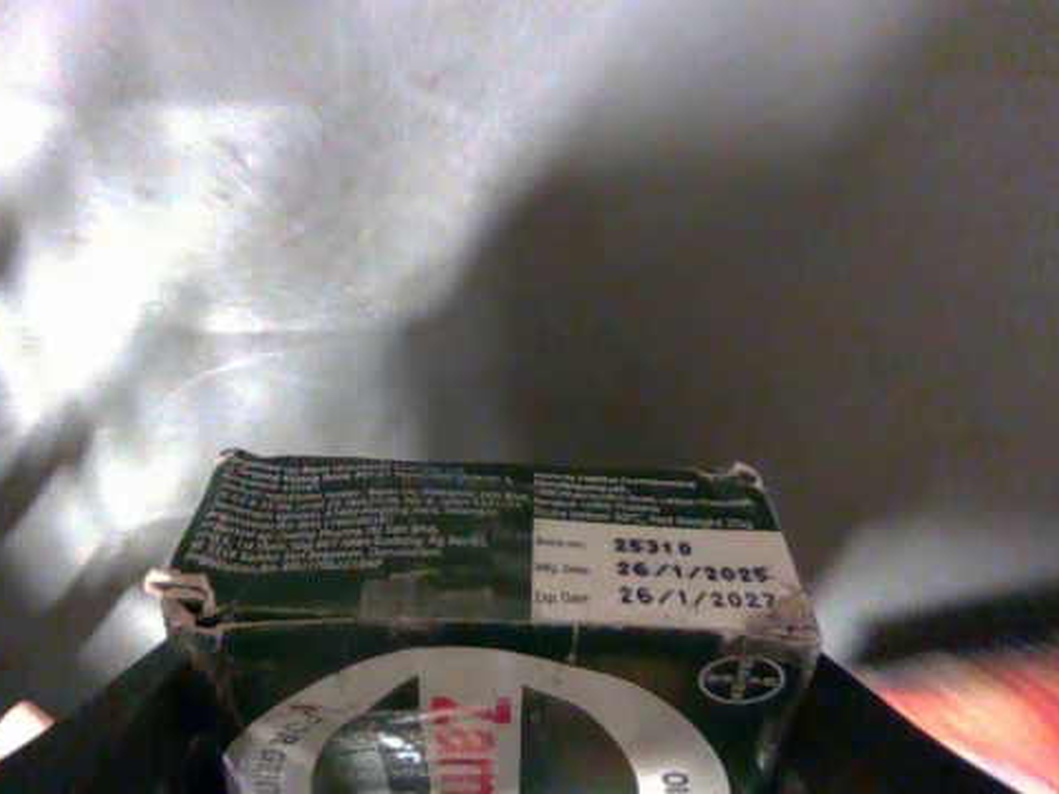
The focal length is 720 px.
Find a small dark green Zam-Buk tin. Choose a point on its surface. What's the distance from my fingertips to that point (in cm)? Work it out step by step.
Where the fingertips would meet: at (462, 652), depth ~ 9.5 cm
Small dark green Zam-Buk tin: at (466, 627), depth ~ 6.2 cm
Ahead = object depth - fingertip depth = 6.2 - 9.5 = -3.3 cm
Right of the fingertips ~ 0.1 cm
Down from the fingertips ~ -1.4 cm
Distance = sqrt(ahead**2 + right**2 + down**2) = sqrt((-3.3)**2 + 0.1**2 + (-1.4)**2) = 3.6 cm
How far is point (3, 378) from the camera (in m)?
0.12
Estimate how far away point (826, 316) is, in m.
0.10
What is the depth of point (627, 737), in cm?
6.7
